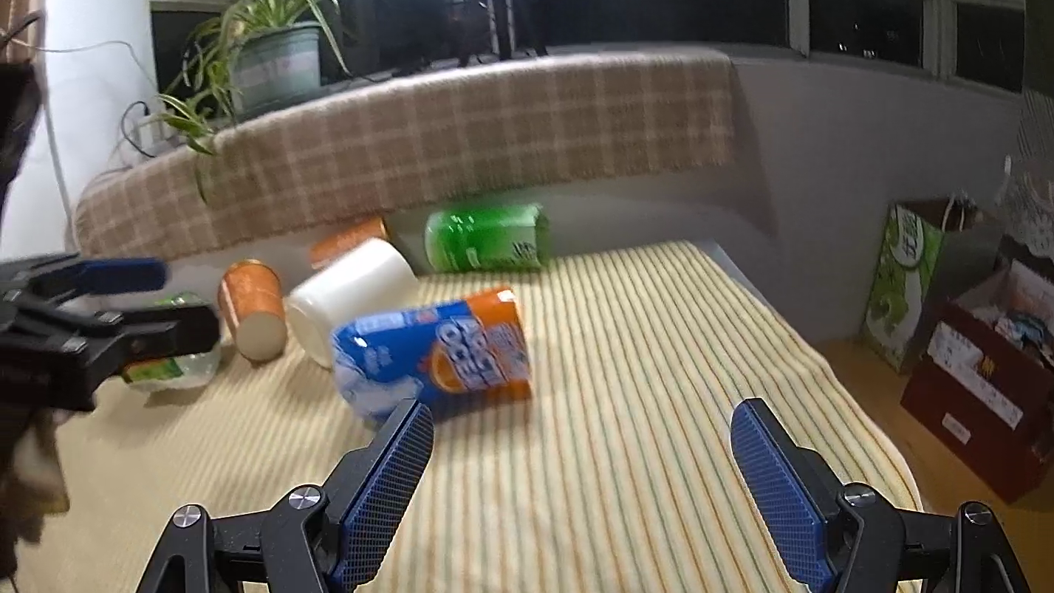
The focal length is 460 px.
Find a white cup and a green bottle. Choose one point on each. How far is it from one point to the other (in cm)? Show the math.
White cup: pixel (371, 279), depth ~ 31.7 cm
Green bottle: pixel (465, 239), depth ~ 41.1 cm
Gap in the image plane ~ 6.3 cm
Depth gap = 41.1 - 31.7 = 9.4 cm
Distance = sqrt(gap in the image plane**2 + depth gap**2) = sqrt(6.3**2 + 9.4**2) = 11.3 cm
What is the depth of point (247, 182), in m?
0.389
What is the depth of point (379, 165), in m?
0.412
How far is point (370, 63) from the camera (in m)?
1.011
